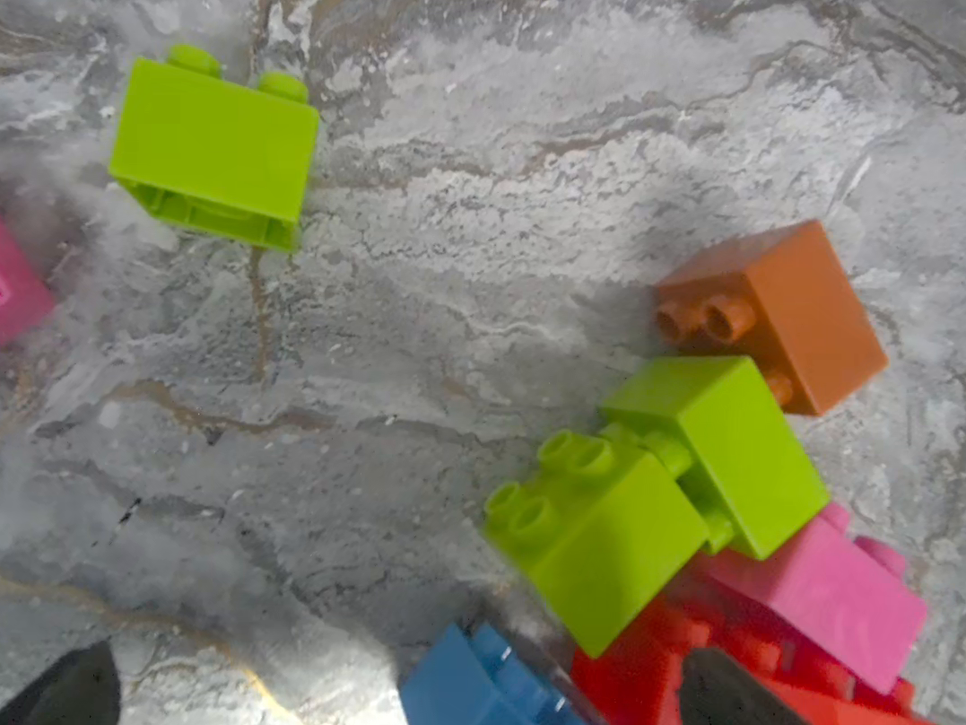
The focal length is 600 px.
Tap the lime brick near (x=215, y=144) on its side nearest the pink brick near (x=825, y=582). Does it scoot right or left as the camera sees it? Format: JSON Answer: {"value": "left"}
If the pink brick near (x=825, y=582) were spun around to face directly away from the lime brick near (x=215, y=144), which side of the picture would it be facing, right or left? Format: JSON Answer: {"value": "right"}
